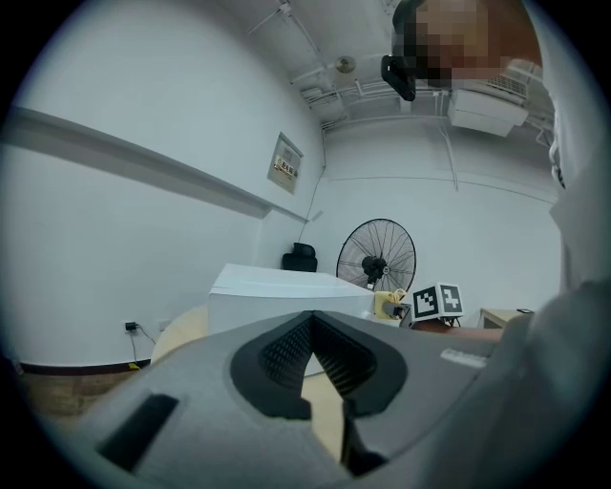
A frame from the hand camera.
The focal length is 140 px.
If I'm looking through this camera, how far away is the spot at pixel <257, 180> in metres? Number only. 1.142
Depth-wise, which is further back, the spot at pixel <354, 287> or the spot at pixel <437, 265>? spot at pixel <437, 265>
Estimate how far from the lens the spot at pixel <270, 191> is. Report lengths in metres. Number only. 1.289
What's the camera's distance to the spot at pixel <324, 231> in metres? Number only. 1.902
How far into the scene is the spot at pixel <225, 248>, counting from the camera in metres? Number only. 1.127
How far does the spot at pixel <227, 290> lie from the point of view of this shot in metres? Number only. 0.248
